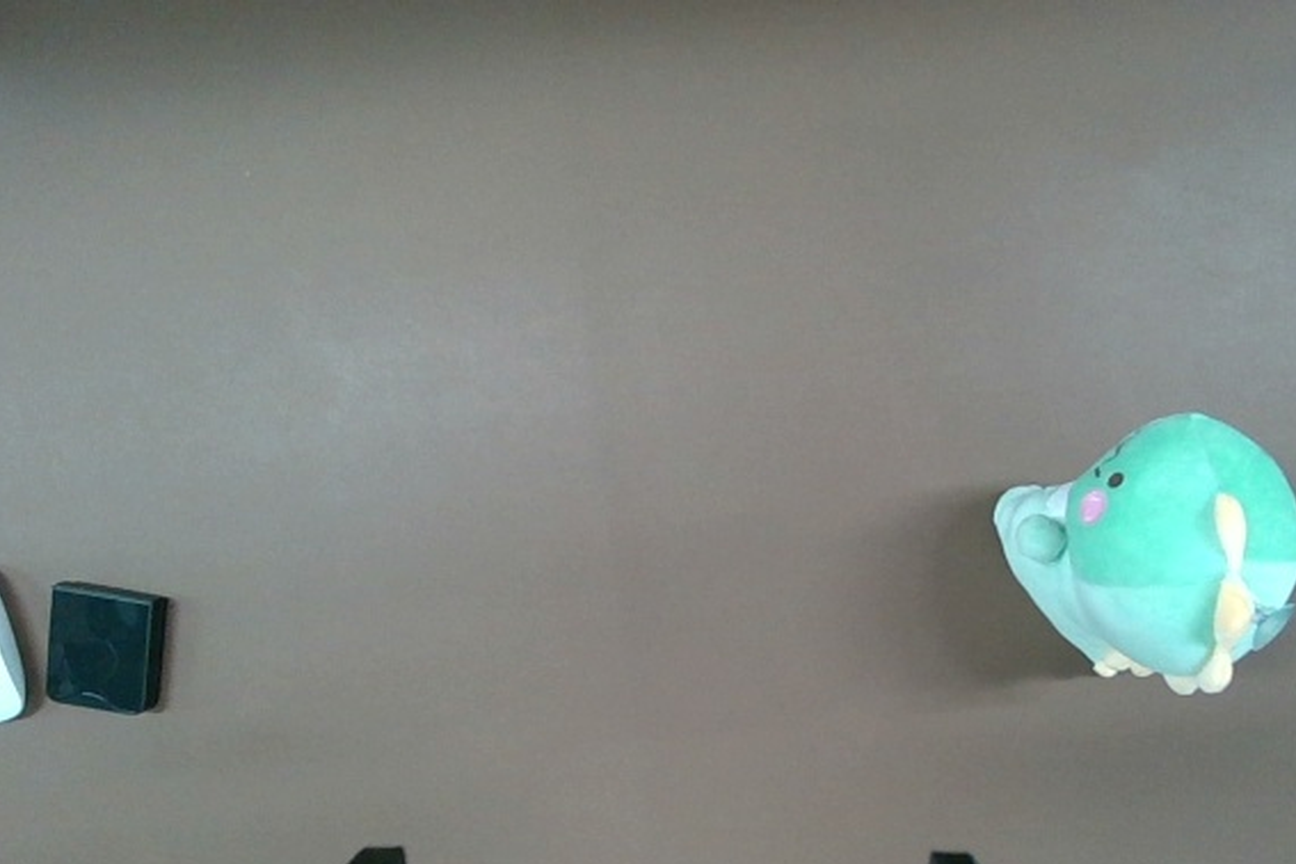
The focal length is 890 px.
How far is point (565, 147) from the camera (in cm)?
56.8
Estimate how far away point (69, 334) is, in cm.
60.3
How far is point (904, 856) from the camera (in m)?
0.600
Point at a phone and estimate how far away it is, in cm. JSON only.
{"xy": [108, 650], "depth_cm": 60.8}
